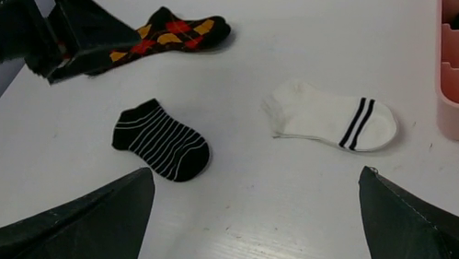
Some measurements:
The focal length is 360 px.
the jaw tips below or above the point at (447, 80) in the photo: below
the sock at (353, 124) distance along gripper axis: 23.1 cm
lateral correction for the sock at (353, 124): right
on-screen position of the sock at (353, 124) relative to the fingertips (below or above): above
